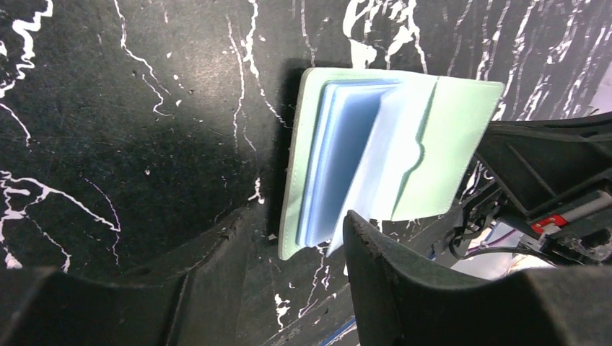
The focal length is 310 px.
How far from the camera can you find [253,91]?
131mm

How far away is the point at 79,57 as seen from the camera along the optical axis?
0.092 meters

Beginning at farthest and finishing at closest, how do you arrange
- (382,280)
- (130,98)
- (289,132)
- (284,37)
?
(289,132) > (284,37) > (130,98) > (382,280)

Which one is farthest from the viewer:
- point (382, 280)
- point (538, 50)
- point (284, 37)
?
point (538, 50)

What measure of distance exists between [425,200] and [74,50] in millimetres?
216

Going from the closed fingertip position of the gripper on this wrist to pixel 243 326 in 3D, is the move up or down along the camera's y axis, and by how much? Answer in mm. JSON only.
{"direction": "down", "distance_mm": 81}

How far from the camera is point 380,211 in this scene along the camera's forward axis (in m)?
0.217

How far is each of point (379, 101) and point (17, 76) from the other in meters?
0.146

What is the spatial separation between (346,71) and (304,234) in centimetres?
9.3

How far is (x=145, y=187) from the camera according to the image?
0.399 feet

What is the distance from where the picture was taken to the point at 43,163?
0.098 meters

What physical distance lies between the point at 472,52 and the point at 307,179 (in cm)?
15.9

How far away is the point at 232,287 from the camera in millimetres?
110

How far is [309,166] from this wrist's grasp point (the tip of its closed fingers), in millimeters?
27

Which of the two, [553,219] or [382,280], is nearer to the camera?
[382,280]

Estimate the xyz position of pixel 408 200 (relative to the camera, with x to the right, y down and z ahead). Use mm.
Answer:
(76, 17, 219)

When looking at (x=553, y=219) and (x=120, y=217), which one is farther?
(x=553, y=219)

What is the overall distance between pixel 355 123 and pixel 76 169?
12.3 cm

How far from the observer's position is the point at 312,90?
0.142 meters

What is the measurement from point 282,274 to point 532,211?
0.184 m

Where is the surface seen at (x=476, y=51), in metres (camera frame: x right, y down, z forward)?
(0.128, -0.090, 0.224)

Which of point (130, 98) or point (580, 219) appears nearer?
point (130, 98)

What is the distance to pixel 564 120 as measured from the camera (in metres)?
0.216

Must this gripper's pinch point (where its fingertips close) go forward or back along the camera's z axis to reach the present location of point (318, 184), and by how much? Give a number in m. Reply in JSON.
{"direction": "forward", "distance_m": 0.020}

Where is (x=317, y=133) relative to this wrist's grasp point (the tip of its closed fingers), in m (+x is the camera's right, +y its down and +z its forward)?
(0.011, -0.038, 0.004)

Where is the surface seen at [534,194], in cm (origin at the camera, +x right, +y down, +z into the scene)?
(17.0, 1.3, 22.4)

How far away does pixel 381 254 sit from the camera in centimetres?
8.7
